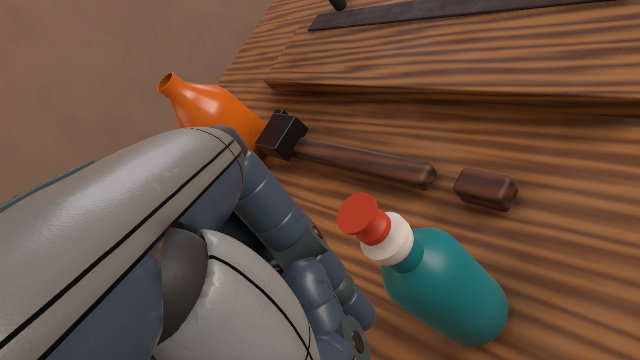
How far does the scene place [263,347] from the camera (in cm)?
8.3

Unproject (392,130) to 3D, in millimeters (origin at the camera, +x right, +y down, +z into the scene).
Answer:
(86, -59, 520)

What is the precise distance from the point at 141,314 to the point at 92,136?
6.484 feet

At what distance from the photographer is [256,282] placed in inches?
3.35

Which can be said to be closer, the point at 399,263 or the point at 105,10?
the point at 399,263

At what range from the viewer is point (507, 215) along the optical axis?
37.6cm

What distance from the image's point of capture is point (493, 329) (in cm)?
32.0

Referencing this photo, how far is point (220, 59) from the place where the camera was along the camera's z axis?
209.2 centimetres

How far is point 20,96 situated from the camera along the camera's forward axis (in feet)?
5.351

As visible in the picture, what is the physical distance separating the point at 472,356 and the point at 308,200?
0.895 feet

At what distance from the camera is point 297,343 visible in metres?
0.089

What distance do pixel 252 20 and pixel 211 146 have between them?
2209mm

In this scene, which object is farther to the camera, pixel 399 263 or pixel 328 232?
pixel 328 232

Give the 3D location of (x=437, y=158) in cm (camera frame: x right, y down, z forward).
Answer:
(12.2, -2.2, 45.6)

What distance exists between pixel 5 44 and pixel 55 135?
1.173 ft

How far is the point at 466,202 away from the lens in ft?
1.336

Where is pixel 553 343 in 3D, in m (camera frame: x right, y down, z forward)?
(0.163, 0.114, 0.306)

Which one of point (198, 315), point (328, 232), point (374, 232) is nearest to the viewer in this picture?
point (198, 315)

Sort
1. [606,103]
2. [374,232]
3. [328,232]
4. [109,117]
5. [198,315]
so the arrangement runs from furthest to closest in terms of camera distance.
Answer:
[109,117] > [328,232] > [606,103] > [374,232] > [198,315]

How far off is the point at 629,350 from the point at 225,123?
49.9 centimetres

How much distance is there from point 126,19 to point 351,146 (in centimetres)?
162.8

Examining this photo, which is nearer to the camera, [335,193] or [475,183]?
[475,183]

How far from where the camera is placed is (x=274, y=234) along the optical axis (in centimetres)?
14.1
